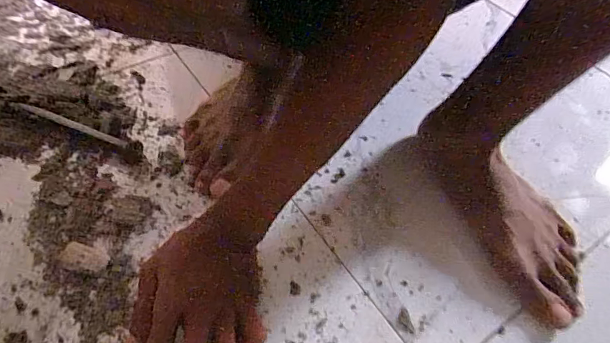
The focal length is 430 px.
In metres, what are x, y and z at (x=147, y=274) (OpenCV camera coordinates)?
(-0.143, 0.094, 0.389)

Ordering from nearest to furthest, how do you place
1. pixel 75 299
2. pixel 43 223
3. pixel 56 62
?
pixel 75 299 → pixel 43 223 → pixel 56 62

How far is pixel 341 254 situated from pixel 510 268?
158 millimetres

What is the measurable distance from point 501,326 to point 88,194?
41.6cm

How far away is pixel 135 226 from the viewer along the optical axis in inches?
16.57

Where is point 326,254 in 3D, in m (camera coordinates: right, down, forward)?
(0.020, 0.081, 0.416)

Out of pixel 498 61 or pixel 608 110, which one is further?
pixel 608 110

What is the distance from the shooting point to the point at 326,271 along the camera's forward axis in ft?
1.333

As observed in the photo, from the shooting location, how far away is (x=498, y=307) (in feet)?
1.281

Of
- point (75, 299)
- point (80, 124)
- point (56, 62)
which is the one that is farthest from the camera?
point (56, 62)

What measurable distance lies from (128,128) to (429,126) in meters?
0.338

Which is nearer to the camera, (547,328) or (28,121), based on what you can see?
(547,328)

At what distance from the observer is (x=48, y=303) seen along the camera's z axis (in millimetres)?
369

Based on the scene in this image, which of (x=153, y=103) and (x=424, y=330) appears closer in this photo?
(x=424, y=330)

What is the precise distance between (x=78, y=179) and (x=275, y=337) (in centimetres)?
26.4

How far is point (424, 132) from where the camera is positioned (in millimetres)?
464

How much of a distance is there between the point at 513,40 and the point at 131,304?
402 mm

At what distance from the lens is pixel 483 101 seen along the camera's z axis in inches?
15.86

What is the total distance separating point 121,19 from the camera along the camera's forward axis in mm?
402

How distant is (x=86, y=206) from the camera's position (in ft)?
1.411

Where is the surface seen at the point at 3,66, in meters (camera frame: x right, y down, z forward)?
(-0.381, -0.133, 0.541)

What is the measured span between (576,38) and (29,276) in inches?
19.36

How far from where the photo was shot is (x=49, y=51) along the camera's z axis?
22.42 inches
